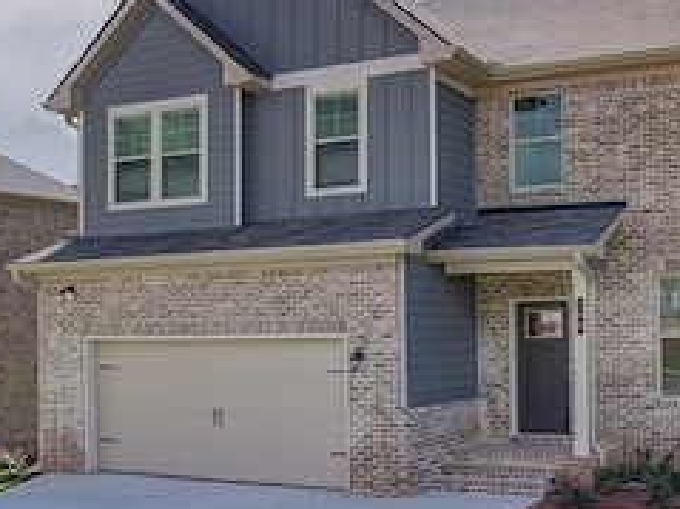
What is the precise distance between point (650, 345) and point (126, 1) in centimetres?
956

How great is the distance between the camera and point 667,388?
13.7 m

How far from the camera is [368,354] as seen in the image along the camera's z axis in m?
13.5

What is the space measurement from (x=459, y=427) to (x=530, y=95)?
16.3 ft

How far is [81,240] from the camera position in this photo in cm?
1727

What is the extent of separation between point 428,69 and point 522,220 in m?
2.48

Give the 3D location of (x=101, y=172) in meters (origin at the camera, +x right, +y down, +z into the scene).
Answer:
(-3.76, -1.33, 17.26)

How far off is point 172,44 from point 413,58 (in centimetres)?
414

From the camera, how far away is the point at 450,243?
546 inches

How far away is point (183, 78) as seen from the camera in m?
16.4

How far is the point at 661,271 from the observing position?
13.8 m

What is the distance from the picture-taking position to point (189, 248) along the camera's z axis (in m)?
15.1

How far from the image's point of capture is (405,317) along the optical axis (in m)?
13.4

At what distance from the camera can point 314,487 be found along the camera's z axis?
14.1 meters

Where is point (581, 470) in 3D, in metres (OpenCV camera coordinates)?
(2.99, 2.65, 12.56)

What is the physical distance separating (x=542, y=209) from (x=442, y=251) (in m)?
2.06

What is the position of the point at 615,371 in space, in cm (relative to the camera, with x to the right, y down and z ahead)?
(382, 161, 1404)

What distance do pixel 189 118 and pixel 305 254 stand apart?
3789 millimetres
